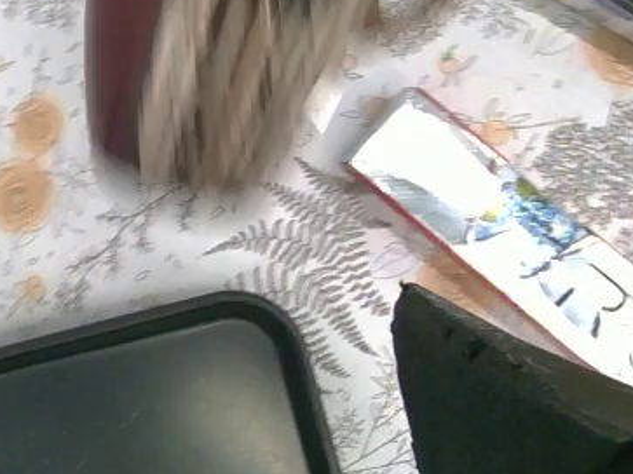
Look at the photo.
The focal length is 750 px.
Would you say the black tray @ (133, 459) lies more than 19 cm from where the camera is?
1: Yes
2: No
1
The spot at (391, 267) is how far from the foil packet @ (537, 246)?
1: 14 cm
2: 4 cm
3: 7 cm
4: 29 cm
3
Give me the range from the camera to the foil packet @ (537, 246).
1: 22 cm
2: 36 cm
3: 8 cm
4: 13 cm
2
